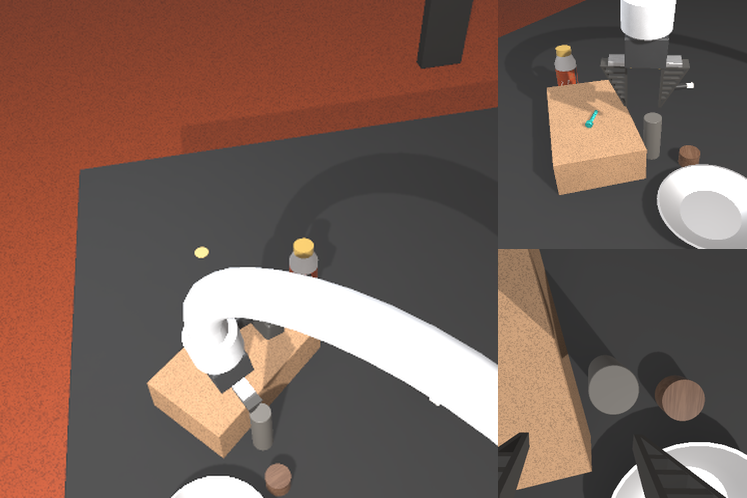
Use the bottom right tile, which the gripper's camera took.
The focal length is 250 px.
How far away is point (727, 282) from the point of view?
211 millimetres

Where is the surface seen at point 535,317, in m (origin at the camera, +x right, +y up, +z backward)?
(-0.050, 0.032, -0.139)

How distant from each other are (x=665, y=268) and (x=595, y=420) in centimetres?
13.4

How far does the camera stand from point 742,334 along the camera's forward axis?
0.718 ft

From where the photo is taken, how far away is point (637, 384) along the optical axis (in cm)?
13.7

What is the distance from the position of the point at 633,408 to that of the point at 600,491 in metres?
0.081

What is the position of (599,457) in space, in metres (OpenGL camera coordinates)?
(-0.020, -0.073, -0.218)

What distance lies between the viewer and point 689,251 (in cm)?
20.3

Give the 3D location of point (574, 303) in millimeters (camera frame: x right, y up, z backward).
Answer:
(-38, 56, -196)

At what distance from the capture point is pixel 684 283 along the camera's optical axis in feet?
0.677

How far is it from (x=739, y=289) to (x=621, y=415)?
5.42 inches

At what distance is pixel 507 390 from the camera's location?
0.142 m

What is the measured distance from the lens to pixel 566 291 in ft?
0.638

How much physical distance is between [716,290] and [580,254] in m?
0.110

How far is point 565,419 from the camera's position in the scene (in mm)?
150

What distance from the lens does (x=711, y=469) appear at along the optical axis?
0.227m
